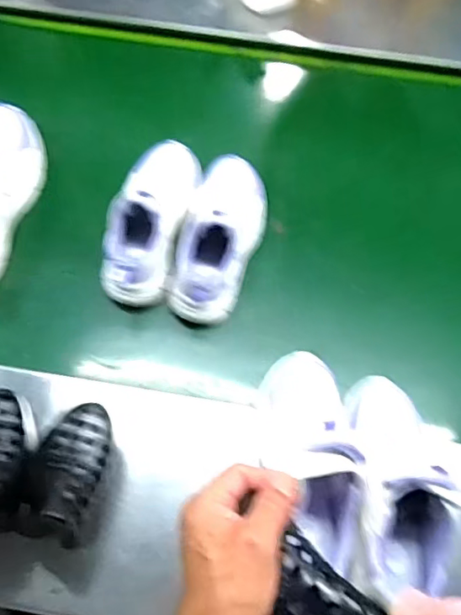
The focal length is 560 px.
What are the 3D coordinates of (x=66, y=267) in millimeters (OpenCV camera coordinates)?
(-223, -55, 744)

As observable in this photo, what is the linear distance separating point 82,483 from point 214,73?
61.6 cm

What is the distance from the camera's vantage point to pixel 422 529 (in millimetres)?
570

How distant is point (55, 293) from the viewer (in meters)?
0.737

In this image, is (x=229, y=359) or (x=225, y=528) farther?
(x=229, y=359)

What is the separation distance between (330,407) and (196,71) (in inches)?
21.02

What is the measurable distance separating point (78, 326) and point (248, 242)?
0.838 feet

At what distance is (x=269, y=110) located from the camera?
2.679 ft

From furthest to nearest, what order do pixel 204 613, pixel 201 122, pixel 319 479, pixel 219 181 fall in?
1. pixel 201 122
2. pixel 219 181
3. pixel 319 479
4. pixel 204 613

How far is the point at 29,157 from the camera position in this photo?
29.13 inches

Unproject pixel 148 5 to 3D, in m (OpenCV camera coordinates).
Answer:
(-0.151, -0.556, 0.994)

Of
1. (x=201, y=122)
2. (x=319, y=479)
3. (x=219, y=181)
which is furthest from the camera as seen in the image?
(x=201, y=122)

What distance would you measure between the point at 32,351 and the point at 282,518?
18.16 inches

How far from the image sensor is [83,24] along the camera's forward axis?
86.6cm

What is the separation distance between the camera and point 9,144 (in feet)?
2.340

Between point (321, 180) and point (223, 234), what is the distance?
0.242 m

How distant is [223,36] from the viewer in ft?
2.916

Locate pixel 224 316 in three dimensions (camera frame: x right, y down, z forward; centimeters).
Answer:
(-0.8, 1.1, 69.7)

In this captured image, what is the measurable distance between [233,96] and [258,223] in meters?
0.218

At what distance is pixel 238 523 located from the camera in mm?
375

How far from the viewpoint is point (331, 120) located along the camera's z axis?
844 mm

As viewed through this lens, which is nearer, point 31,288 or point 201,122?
point 31,288

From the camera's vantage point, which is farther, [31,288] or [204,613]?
[31,288]
